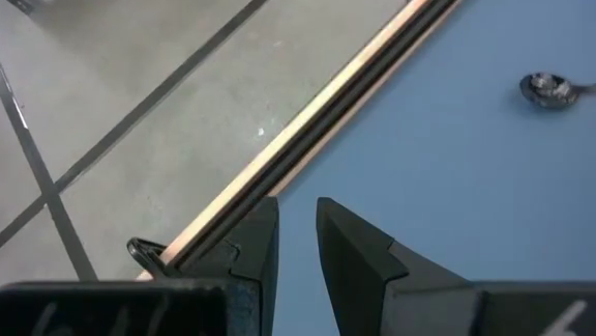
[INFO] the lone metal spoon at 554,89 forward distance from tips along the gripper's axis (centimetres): 21.4
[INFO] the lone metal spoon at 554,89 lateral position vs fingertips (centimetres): right by 25.5
